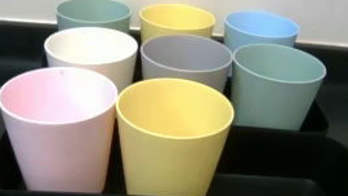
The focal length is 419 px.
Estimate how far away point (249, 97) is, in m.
0.332
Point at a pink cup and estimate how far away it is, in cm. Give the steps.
Position in the image: (58, 129)
Edge pixels: (6, 128), (112, 131)
Apparent size = √((112 - 6)² + (131 - 128)²) = 106 px
Physical size ≈ 6.6 cm
Depth = focal length · physical size / apparent size = 419 · 6.6 / 106 = 26.1 cm
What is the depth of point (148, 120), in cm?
29.5
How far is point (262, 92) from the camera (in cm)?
32.4
